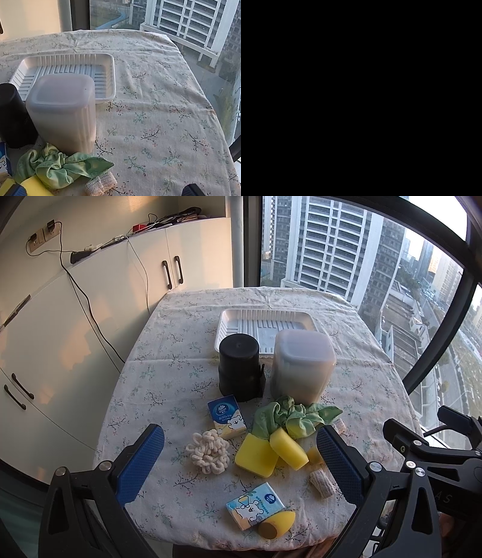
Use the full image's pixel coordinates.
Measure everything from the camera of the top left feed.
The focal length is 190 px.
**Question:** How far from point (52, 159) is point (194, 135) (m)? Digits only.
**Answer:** 0.303

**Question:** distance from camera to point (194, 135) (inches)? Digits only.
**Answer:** 15.5

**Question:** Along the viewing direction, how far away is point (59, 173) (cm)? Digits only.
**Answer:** 26.8

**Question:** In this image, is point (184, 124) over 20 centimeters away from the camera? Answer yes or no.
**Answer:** yes

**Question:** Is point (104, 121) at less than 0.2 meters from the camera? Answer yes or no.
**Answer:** no

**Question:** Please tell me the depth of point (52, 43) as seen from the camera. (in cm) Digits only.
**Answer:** 63.8

